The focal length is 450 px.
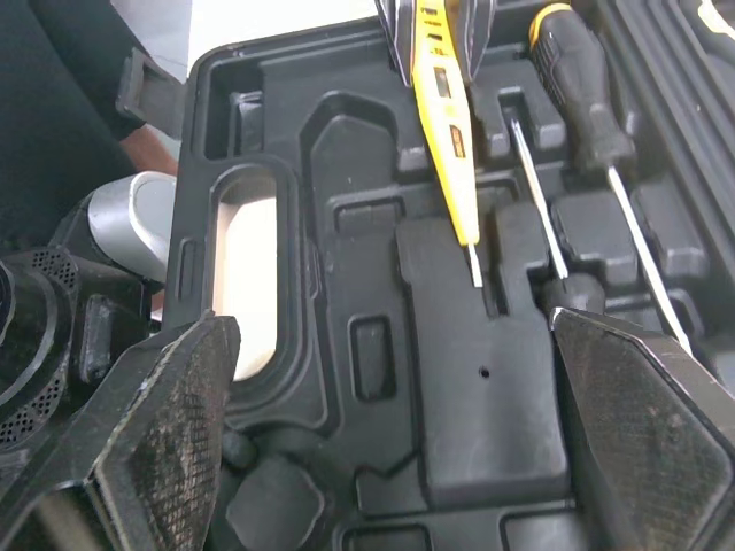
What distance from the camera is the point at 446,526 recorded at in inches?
4.99

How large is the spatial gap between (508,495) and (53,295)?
260mm

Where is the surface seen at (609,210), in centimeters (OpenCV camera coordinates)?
(8.2, -2.2, 15.2)

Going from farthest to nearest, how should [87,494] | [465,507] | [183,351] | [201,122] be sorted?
[201,122] > [465,507] > [183,351] > [87,494]

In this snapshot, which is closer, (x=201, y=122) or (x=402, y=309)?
(x=402, y=309)

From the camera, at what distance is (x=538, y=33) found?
0.188 metres

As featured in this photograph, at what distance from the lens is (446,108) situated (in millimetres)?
166

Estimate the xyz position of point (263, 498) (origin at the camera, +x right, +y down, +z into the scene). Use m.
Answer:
(-0.031, 0.066, 0.133)

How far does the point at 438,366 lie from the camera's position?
0.139 metres

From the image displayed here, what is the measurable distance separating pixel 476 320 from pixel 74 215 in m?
0.329

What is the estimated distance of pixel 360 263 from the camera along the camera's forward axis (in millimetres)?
169

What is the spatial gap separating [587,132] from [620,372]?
0.390 ft

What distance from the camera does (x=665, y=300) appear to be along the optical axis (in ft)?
0.452

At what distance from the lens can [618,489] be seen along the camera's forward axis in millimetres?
77

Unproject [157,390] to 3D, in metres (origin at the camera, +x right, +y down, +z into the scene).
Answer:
(-0.029, 0.016, 0.063)

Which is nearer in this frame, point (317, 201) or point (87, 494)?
point (87, 494)

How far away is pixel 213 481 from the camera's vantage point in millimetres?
78

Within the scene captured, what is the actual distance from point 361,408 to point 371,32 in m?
0.160

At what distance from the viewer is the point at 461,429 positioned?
0.431ft

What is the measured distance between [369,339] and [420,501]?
0.053m

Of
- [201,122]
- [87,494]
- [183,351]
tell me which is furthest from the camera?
[201,122]

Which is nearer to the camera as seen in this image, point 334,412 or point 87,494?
point 87,494

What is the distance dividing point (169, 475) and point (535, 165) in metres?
0.160
